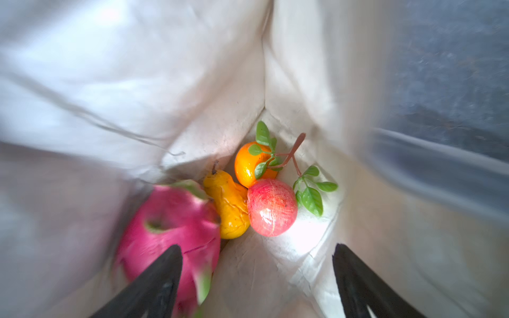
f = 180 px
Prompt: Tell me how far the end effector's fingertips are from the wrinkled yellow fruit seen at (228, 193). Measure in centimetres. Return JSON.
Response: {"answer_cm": 12.7}

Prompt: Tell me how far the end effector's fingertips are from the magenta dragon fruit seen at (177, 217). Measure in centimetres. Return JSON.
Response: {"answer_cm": 9.2}

